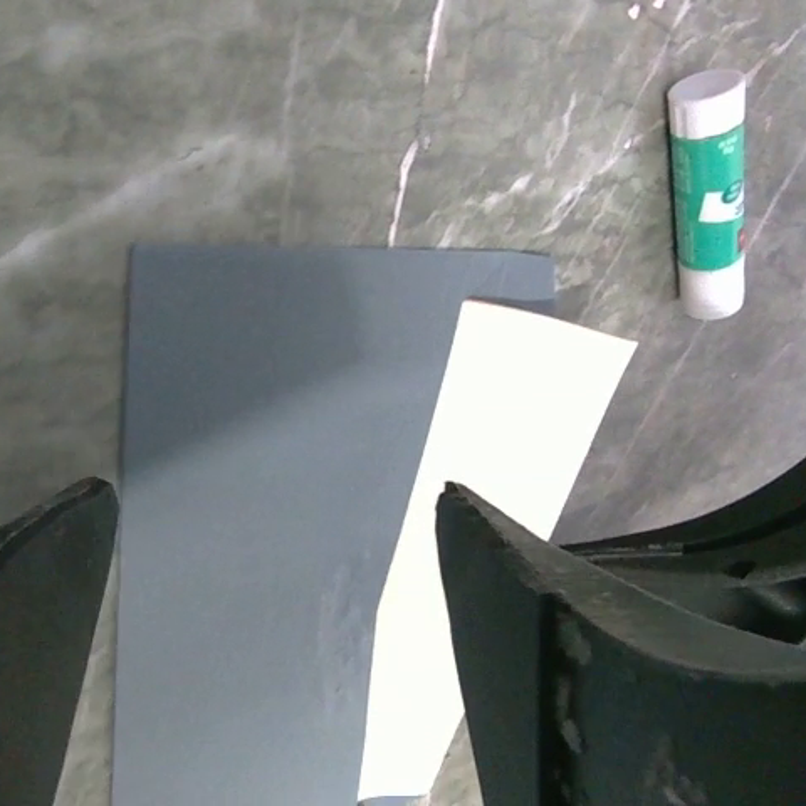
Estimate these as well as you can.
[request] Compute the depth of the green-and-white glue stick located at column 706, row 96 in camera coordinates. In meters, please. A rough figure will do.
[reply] Along the camera's viewing axis, the green-and-white glue stick located at column 706, row 96 is 0.20m out.
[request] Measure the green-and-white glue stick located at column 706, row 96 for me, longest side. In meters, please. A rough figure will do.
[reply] Along its longest axis, the green-and-white glue stick located at column 706, row 96 measures 0.08m.
